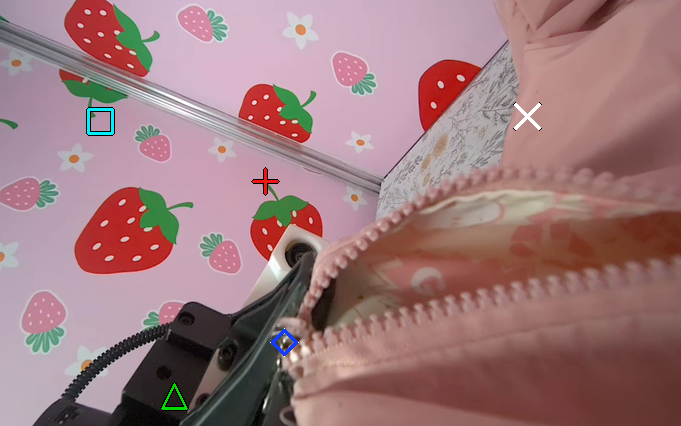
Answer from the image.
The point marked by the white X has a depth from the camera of 296 mm.
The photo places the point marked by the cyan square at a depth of 687 mm.
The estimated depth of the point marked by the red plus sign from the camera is 777 mm.
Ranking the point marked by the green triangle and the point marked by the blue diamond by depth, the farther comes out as the point marked by the green triangle.
